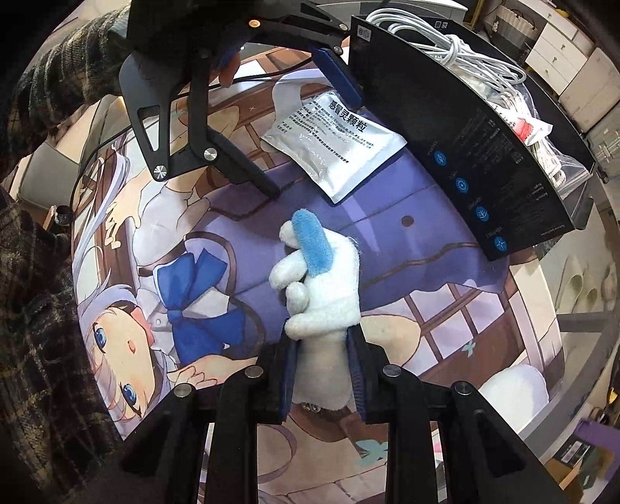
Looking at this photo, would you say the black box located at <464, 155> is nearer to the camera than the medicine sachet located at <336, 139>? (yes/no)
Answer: yes
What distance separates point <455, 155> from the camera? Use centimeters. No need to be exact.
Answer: 10 cm
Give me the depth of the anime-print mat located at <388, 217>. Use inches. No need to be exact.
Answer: 5 in
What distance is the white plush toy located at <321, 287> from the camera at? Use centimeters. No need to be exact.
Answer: 10 cm
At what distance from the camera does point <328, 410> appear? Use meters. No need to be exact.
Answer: 0.11 m
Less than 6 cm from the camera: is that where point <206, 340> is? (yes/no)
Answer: no
